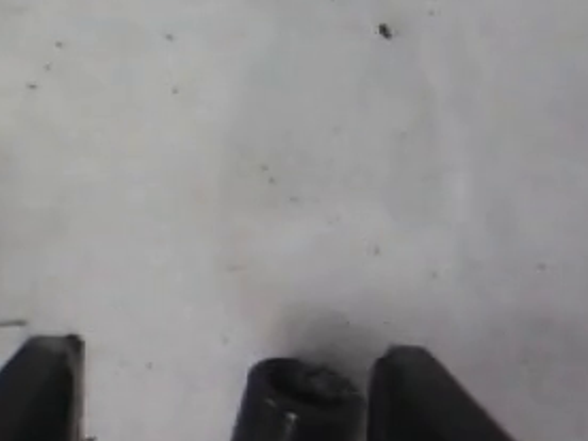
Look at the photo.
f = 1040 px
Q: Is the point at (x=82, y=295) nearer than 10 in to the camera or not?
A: Yes.
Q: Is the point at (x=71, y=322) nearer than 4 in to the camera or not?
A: No.
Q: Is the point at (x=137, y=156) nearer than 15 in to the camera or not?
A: Yes.
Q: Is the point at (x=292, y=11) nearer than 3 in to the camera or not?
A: No.
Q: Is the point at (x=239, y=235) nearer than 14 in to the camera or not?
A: Yes.
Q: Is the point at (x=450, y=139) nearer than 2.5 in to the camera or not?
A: No.
